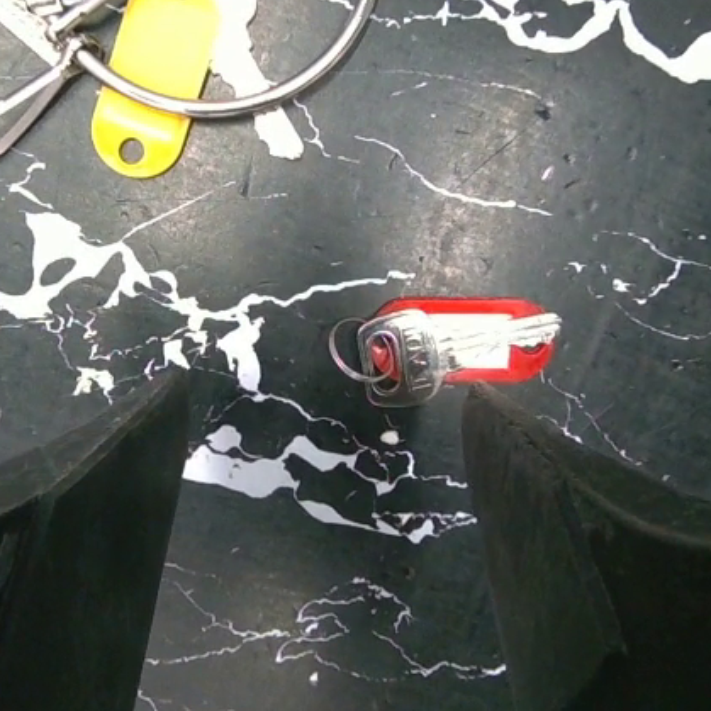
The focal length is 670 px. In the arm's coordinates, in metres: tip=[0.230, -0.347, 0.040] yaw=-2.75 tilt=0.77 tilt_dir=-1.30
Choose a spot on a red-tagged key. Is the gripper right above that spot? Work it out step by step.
Red-tagged key: pixel (457, 357)
Spot straight below the gripper: (308, 372)
Error right in the picture ≈ 0.037 m
Error up in the picture ≈ 0.004 m
Picture right, in the arm's axes = (cos(yaw), sin(yaw)) = (cos(-2.75), sin(-2.75)) = (-0.924, -0.382)
Picture up, in the arm's axes = (-sin(yaw), cos(yaw)) = (0.382, -0.924)
Move = error right × picture right + error up × picture up = 0.037 × (-0.924, -0.382) + 0.004 × (0.382, -0.924) = (-0.033, -0.018) m
Target = tip + move = (0.230, -0.347) + (-0.033, -0.018) = (0.197, -0.365) m
Length of the move = √((-0.033)² + (-0.018)²) = 0.038 m
Lined up (within 0.02 m)? 0.038 ≥ 0.02, so no
